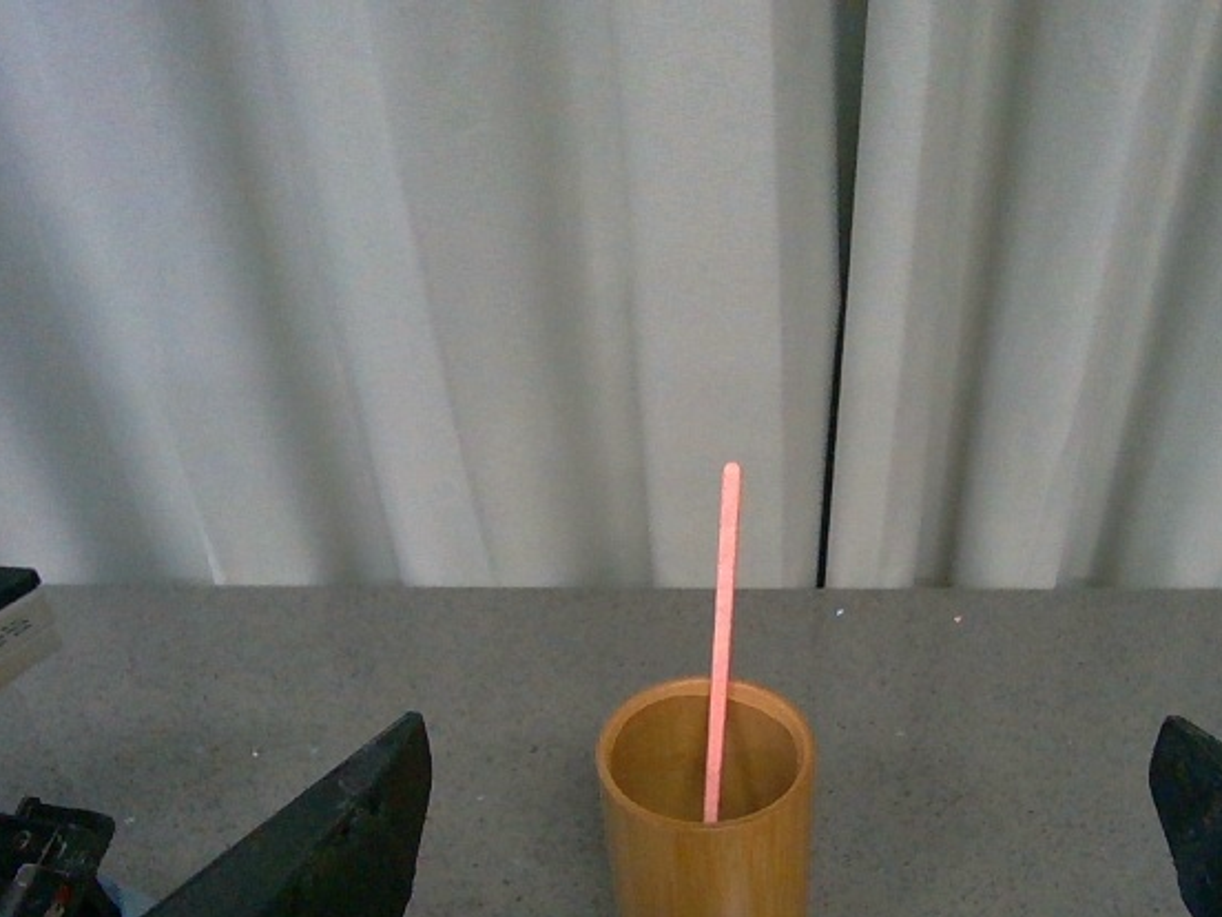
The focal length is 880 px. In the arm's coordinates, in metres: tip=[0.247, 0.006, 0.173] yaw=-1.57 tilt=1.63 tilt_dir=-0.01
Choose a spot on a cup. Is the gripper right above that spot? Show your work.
Cup: at (711, 895)
Going straight down, the gripper lands: below the image
Gap right in the image ≈ -0.009 m
Gap up in the image ≈ 0.139 m
Image right, in the arm's axes = (cos(yaw), sin(yaw)) = (cos(-1.57), sin(-1.57)) = (0.001, -1.000)
Image up, in the arm's axes = (-sin(yaw), cos(yaw)) = (1.000, 0.001)
Move = gap right * image right + gap up * image up = -0.009 * (0.001, -1.000) + 0.139 * (1.000, 0.001) = (0.139, 0.009) m
Goal = tip + move = (0.247, 0.006) + (0.139, 0.009) = (0.386, 0.015) m
Distance to move = sqrt(0.139^2 + 0.009^2) = 0.139 m
Lined up (within 0.02 m)? 0.139 >= 0.02, so no
